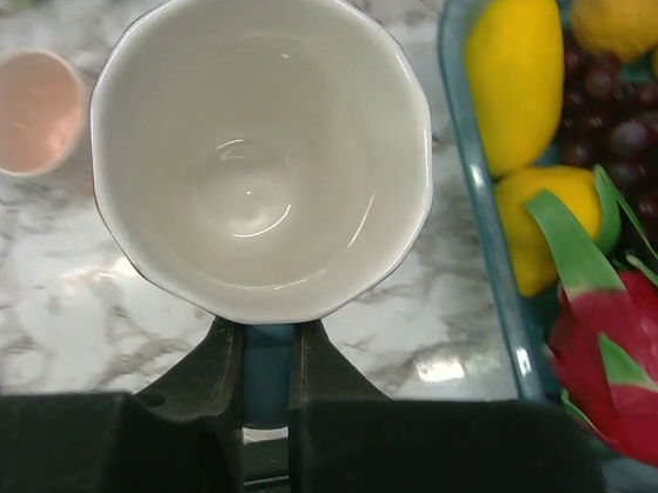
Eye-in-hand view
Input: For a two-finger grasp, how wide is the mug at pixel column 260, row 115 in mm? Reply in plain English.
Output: Around 80 mm, I'd say.
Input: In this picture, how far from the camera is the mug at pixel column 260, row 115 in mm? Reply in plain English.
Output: I'd estimate 134 mm.
